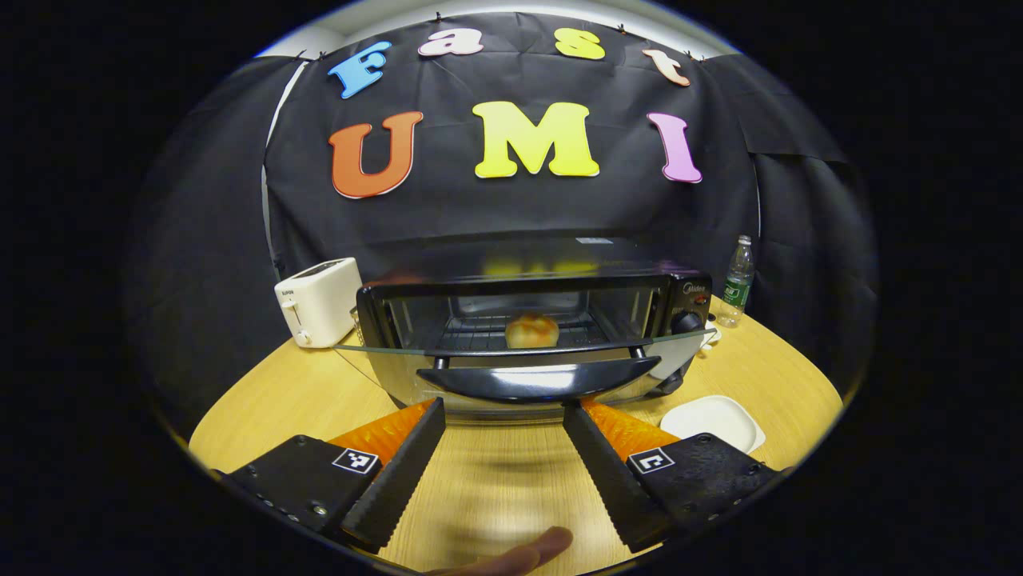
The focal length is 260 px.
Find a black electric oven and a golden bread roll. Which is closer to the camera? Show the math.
Black electric oven: pixel (689, 298), depth ≈ 18.1 cm
Golden bread roll: pixel (532, 330), depth ≈ 28.4 cm
Compare the depths: 18.1 < 28.4
Answer: black electric oven
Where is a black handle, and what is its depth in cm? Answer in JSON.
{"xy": [538, 380], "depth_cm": 11.2}
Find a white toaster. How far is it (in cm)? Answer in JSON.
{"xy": [318, 302], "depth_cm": 36.4}
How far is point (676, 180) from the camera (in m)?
0.543
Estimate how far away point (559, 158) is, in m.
0.554
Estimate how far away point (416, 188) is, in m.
0.571
